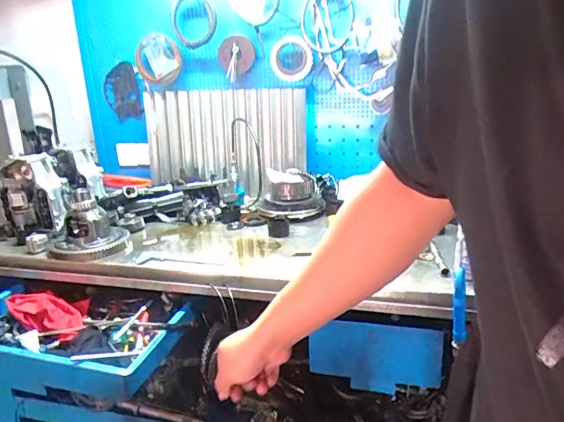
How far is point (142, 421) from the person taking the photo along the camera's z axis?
128.7cm

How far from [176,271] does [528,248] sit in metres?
1.059

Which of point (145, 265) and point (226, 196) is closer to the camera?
point (145, 265)

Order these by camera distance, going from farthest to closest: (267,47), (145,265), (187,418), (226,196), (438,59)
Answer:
(226,196), (267,47), (187,418), (145,265), (438,59)

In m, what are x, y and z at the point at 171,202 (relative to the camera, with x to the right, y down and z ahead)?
(-0.370, -0.030, 1.508)

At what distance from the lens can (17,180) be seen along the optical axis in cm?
132.5

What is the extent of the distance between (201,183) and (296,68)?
1.681ft

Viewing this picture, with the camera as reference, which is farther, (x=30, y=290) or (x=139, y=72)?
(x=139, y=72)

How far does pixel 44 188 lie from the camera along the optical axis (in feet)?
4.492

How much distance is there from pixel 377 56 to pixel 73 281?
42.41 inches

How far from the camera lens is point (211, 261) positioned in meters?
1.248

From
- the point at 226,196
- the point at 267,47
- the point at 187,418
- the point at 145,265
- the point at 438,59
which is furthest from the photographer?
the point at 226,196

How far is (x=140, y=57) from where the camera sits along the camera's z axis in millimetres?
1394

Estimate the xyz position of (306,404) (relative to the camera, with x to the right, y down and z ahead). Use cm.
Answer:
(6.9, 55.9, 130.2)

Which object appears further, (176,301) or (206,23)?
(206,23)

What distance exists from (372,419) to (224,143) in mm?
1003

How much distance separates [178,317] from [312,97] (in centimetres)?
85.4

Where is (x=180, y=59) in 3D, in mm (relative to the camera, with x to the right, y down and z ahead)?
(-327, -492, 1460)

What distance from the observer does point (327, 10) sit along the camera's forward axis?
1355mm

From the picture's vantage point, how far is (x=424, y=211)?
47.2 cm

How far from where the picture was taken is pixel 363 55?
1347mm

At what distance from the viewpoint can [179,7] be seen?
1.204 meters

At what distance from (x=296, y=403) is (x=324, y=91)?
980 mm
